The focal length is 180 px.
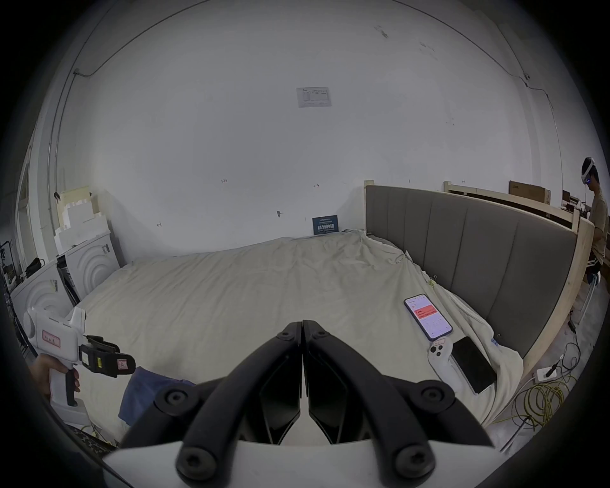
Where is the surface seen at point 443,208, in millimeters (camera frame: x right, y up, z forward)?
(423, 109, 439)

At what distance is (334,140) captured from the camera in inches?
41.80

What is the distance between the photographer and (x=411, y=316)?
1.355 ft

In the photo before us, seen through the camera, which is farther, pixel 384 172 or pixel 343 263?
pixel 384 172

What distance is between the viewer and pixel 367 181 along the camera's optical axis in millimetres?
1096

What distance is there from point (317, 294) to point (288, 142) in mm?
956

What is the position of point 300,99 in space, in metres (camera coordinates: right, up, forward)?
(-0.031, 0.964, 0.947)

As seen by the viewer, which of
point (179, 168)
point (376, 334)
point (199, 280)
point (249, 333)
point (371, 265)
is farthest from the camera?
point (179, 168)

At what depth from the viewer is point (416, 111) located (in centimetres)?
99.8

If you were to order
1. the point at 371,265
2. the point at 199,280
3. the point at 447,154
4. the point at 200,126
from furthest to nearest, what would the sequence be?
the point at 447,154
the point at 200,126
the point at 199,280
the point at 371,265

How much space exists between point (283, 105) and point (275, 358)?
51.78 inches

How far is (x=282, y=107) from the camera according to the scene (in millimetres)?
958

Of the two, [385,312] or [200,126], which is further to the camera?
[200,126]

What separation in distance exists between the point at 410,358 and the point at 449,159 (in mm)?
1656

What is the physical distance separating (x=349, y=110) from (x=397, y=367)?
4.522ft

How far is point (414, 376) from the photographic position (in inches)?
10.24

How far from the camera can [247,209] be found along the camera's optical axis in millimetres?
1162

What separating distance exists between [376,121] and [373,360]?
4.522ft

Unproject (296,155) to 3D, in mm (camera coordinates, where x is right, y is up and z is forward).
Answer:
(-55, 574, 1080)

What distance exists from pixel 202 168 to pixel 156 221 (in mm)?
591

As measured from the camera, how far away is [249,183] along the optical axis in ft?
3.635

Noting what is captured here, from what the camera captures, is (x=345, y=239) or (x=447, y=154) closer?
(x=345, y=239)

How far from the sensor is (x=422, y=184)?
3.930ft
